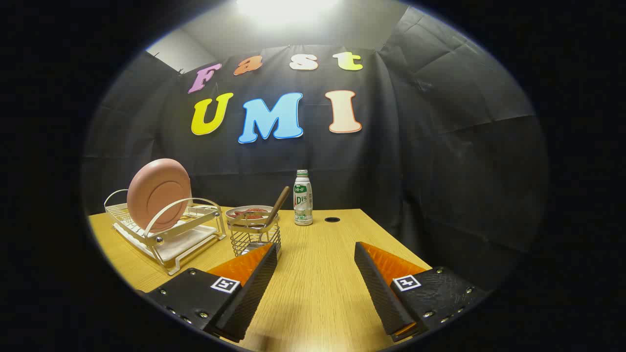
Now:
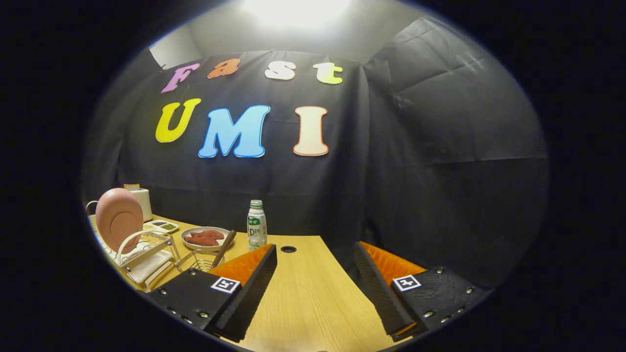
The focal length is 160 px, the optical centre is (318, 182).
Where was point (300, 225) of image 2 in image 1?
[341, 198]
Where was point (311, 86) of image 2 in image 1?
[336, 73]
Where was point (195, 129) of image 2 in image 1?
[231, 120]
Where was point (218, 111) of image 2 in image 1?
[252, 101]
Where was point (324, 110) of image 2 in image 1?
[352, 93]
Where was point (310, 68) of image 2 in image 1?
[331, 58]
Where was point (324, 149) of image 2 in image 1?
[358, 126]
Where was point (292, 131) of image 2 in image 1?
[326, 112]
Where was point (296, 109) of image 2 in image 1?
[326, 94]
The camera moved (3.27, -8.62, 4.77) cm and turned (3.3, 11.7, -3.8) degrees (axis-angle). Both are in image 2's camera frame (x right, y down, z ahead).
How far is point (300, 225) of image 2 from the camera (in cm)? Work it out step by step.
Same point in image 1: (341, 198)
Lens distortion: too large to triangulate
Estimated depth ≈ 68.7 cm
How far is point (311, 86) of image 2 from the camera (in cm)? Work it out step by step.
Same point in image 1: (336, 73)
Lens distortion: too large to triangulate
Estimated depth ≈ 76.7 cm
